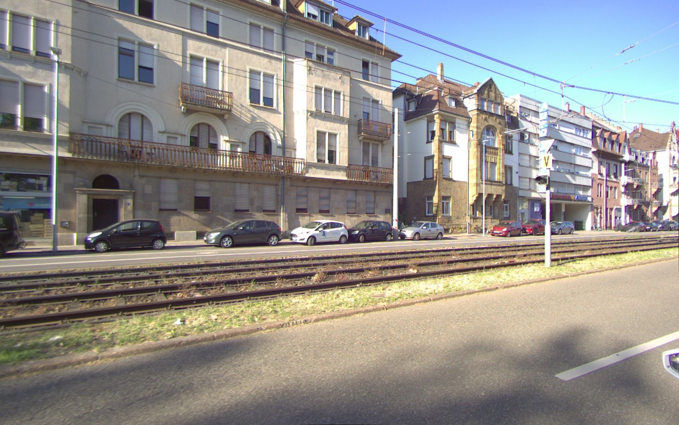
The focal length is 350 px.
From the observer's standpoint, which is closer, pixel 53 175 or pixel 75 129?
pixel 53 175

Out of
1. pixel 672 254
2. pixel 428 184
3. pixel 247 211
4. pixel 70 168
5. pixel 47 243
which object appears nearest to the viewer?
pixel 672 254

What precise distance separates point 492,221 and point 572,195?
1952 centimetres

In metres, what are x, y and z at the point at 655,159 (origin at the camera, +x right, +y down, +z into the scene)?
(66.23, -11.37, 73.67)

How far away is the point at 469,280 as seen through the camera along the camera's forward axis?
7.52 meters

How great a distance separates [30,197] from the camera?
18184mm

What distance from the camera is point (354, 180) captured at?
2885 centimetres

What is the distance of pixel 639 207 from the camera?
65.6 m

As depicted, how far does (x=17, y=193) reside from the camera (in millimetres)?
17785

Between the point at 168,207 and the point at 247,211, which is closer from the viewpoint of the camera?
the point at 168,207

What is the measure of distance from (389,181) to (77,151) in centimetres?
2182

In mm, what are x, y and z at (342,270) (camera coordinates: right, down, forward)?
(6, 1378, 9061)

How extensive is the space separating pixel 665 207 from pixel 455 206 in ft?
219

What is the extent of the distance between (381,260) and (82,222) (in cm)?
1688

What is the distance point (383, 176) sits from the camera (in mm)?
30638

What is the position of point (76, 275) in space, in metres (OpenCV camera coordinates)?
(-6.68, 1.45, 8.77)

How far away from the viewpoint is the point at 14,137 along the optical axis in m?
16.9

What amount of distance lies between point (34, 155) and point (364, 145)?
21466 mm

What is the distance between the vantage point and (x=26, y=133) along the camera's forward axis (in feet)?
56.3

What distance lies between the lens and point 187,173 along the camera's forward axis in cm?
2185

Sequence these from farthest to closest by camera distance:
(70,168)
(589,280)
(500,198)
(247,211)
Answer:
(500,198) → (247,211) → (70,168) → (589,280)

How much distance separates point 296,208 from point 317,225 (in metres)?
5.23

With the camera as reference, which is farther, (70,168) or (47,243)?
(70,168)
